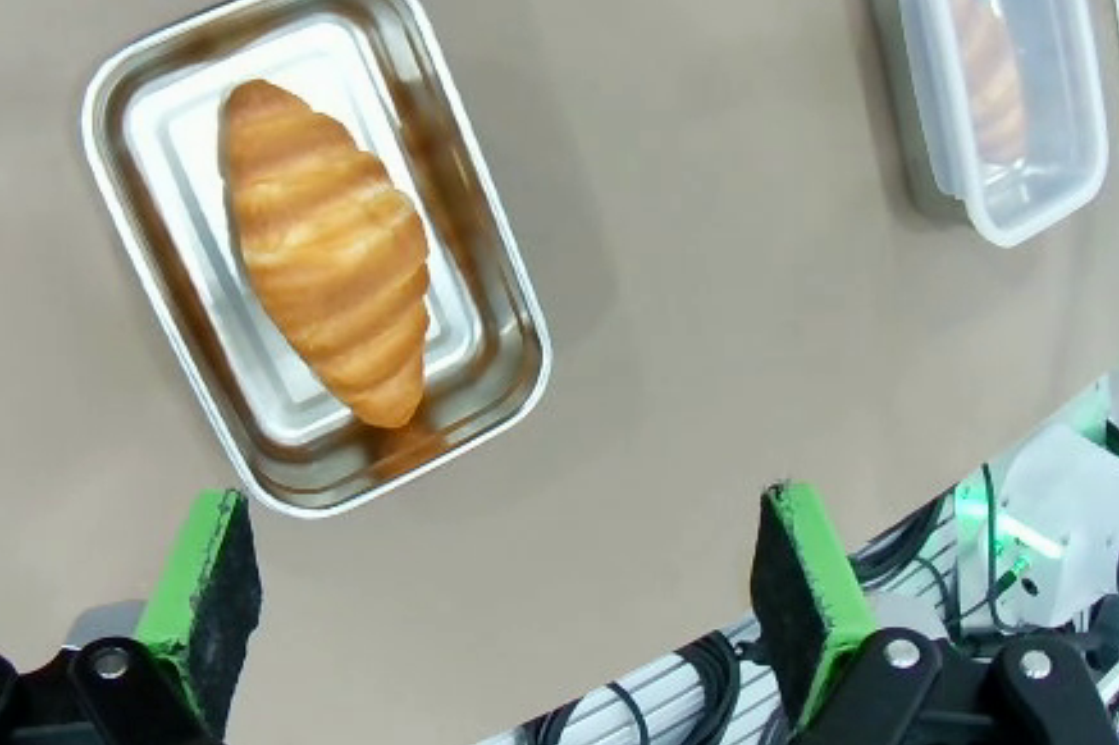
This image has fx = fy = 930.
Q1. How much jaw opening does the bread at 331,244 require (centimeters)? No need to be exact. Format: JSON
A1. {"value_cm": 7}

